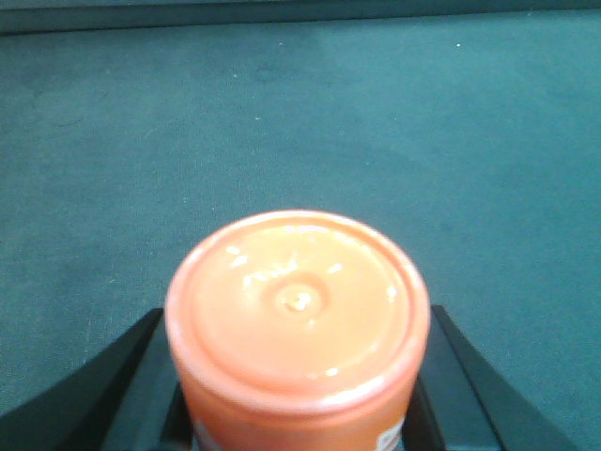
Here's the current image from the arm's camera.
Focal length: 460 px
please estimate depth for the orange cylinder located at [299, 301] 8.3 centimetres.
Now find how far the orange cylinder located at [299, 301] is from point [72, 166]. 57.1 centimetres.
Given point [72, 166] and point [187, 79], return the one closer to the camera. Point [72, 166].
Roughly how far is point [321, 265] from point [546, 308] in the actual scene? 45.8 centimetres.
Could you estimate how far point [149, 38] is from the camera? 79.6 centimetres.
